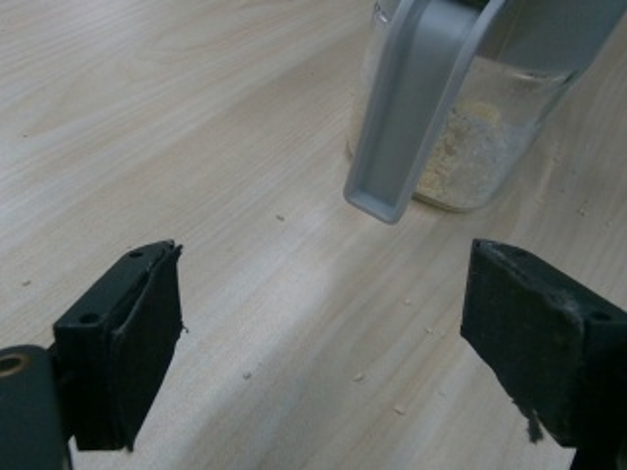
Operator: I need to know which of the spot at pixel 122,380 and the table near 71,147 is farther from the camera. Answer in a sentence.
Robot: In terms of distance to the camera, between the spot at pixel 122,380 and the table near 71,147 the larger belongs to the table near 71,147.
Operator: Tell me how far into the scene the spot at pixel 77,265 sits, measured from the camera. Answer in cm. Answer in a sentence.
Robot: The spot at pixel 77,265 is at a depth of 15 centimetres.
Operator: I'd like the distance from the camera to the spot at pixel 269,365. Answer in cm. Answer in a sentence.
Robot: The estimated depth of the spot at pixel 269,365 from the camera is 14 centimetres.
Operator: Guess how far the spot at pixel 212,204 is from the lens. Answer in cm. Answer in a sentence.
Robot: Measured from the camera, the spot at pixel 212,204 is 18 centimetres away.
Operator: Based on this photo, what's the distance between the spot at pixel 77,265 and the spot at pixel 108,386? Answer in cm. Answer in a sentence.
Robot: The direct distance between the spot at pixel 77,265 and the spot at pixel 108,386 works out to 10 centimetres.
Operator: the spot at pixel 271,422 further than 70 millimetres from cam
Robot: Yes.
